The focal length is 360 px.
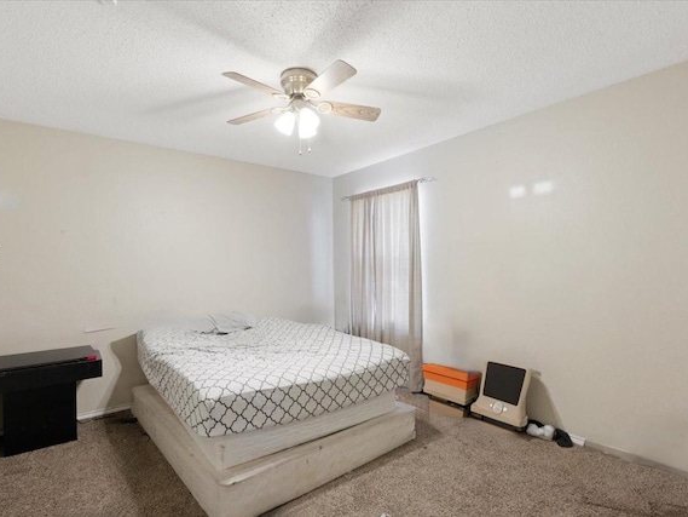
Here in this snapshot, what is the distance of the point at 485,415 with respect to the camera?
2.75 m

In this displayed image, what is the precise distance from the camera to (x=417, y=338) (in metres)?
3.53

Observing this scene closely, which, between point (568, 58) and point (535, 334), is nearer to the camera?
point (568, 58)

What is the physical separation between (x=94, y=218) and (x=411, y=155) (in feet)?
9.89

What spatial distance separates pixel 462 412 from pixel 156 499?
2.18 metres

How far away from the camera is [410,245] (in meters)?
3.59

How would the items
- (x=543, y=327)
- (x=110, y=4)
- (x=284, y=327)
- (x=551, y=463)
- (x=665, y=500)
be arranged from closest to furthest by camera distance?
(x=110, y=4) → (x=665, y=500) → (x=551, y=463) → (x=543, y=327) → (x=284, y=327)

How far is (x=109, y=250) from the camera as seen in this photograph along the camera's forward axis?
3.10m

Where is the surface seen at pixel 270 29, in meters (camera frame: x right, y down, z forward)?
(-0.36, -1.11, 1.73)

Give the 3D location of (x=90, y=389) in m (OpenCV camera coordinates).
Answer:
(-2.15, 1.10, 2.95)

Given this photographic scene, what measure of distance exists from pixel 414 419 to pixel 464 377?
0.63m

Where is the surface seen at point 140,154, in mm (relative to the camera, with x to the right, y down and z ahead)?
(-1899, -970, 3282)

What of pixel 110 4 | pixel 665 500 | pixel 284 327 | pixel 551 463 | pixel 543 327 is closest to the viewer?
pixel 110 4

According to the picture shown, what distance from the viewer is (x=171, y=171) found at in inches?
136

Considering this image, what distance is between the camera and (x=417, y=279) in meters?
3.53

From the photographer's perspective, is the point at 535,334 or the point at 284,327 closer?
the point at 535,334

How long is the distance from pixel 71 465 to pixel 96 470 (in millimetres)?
196

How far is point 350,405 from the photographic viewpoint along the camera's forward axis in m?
2.19

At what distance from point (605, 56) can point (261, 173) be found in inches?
125

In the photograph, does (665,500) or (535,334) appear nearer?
(665,500)

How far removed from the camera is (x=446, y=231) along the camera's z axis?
11.1ft

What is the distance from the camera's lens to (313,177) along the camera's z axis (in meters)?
4.57

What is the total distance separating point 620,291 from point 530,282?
1.83ft
